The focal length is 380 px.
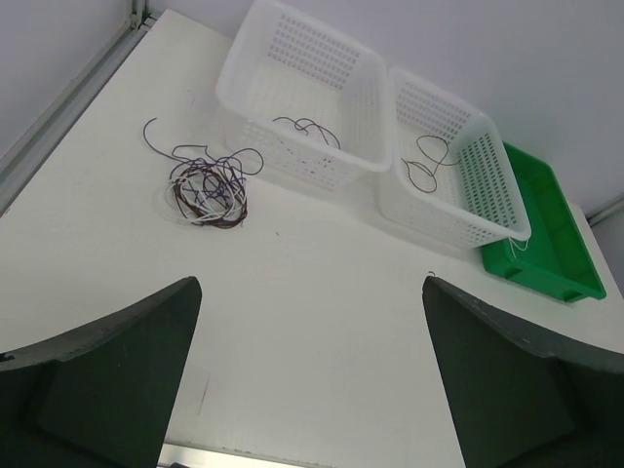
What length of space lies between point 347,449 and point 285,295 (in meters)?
0.191

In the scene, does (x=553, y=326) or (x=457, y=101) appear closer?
(x=553, y=326)

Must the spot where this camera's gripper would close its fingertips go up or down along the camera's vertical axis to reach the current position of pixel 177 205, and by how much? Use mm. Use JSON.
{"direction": "up", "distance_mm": 68}

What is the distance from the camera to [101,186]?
1.554 feet

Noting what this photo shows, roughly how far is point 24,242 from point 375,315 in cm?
42.6

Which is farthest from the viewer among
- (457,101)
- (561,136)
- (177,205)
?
(561,136)

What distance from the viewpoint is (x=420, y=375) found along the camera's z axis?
50.4 cm

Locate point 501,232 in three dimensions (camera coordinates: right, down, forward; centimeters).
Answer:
(31.4, -1.9, 58.0)

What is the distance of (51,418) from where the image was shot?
68 mm

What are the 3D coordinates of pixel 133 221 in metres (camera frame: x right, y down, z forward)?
(-0.202, -0.028, 0.464)

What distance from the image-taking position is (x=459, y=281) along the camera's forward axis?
2.085ft

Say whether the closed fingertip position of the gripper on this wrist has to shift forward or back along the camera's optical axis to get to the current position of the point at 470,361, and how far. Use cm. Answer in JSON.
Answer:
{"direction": "back", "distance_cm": 4.6}

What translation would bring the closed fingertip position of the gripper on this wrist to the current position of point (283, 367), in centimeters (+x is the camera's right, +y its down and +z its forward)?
(-1.8, 12.4, 28.9)

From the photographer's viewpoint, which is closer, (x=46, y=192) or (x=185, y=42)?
(x=46, y=192)

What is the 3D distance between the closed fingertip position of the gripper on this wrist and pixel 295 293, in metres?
0.352

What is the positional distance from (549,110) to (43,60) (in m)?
0.924

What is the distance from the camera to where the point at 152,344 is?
0.107m

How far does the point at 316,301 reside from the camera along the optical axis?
50.4 centimetres

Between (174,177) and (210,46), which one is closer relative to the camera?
(174,177)

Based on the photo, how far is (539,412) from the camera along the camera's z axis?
0.071 meters

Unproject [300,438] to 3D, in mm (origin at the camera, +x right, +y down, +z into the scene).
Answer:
(1, 207, 405)

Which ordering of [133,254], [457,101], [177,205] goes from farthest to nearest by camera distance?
[457,101] → [177,205] → [133,254]

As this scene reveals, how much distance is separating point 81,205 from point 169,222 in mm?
99

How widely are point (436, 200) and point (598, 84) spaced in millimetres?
517

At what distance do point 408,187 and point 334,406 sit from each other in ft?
1.007

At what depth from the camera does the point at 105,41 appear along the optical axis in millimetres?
639

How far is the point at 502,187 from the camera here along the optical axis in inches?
27.10
